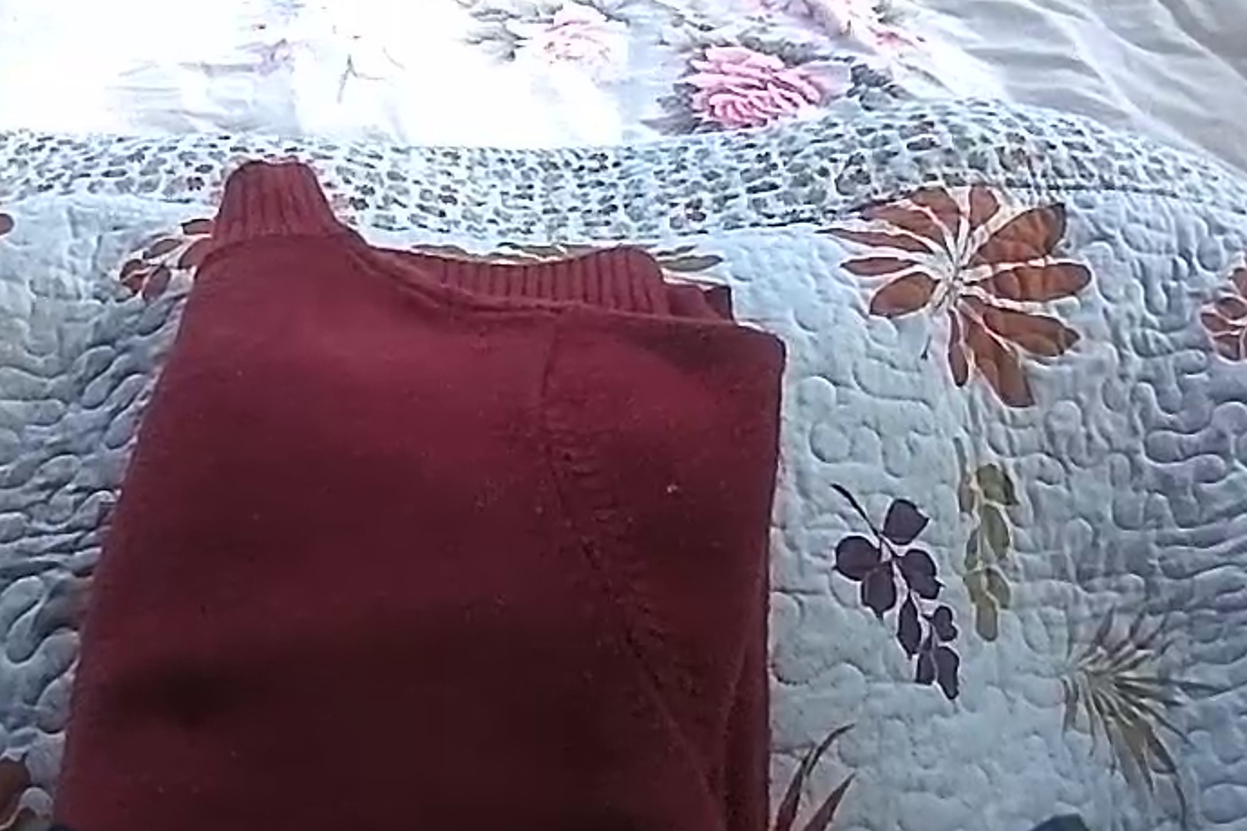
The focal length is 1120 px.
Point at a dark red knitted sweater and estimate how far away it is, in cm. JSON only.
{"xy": [424, 641], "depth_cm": 34.5}
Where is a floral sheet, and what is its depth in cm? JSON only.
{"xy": [1159, 527], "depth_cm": 52.9}
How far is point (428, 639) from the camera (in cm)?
34.6
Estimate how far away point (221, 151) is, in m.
0.66
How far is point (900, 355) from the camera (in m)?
0.50
